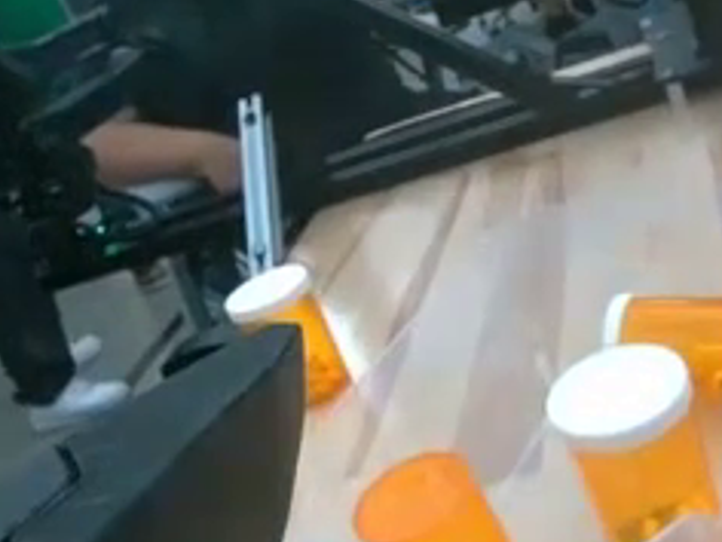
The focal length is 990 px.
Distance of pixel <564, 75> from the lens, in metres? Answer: ~0.776 m
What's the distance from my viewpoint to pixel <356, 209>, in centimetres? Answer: ~79.3 cm
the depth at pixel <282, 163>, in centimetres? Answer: ~81.1 cm
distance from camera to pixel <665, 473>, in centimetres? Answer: ~29.1 cm
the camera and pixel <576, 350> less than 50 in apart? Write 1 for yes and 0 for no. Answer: 1
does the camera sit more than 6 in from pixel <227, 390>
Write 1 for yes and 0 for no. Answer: 0
